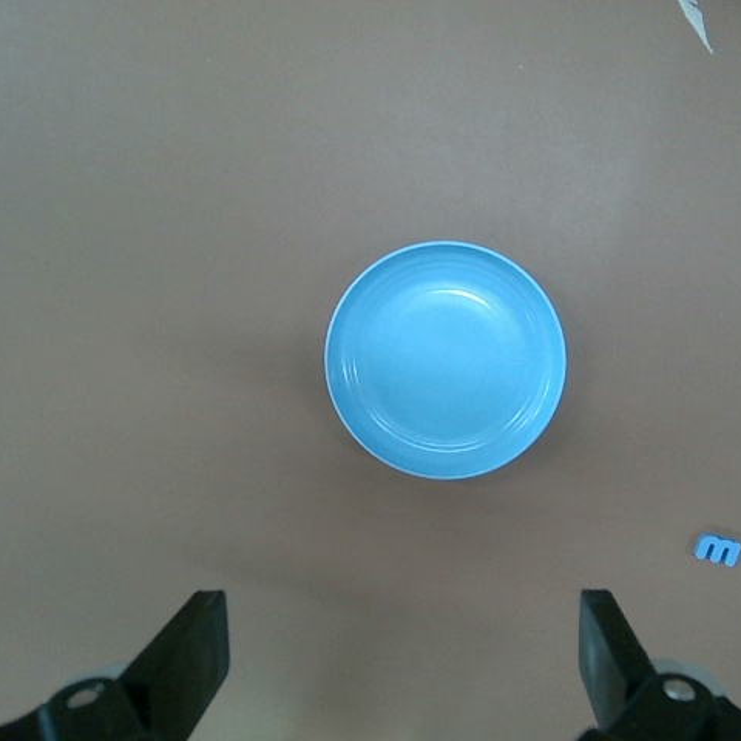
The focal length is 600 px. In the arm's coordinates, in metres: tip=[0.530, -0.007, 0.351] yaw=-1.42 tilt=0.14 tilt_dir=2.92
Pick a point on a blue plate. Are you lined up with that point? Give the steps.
Blue plate: at (446, 343)
Going straight down, the gripper lands at: (452, 359)
Gap right in the image: about -0.005 m
Gap up in the image: about 0.014 m
Image right, in the arm's axes = (cos(yaw), sin(yaw)) = (cos(-1.42), sin(-1.42)) = (0.150, -0.989)
Image up, in the arm's axes = (-sin(yaw), cos(yaw)) = (0.989, 0.150)
Move = gap right * image right + gap up * image up = -0.005 * (0.150, -0.989) + 0.014 * (0.989, 0.150) = (0.013, 0.007) m
Goal = tip + move = (0.530, -0.007) + (0.013, 0.007) = (0.543, 0.000) m
Distance to move = sqrt(0.013^2 + 0.007^2) = 0.015 m
Lined up (within 0.02 m)? 0.015 < 0.02, so yes
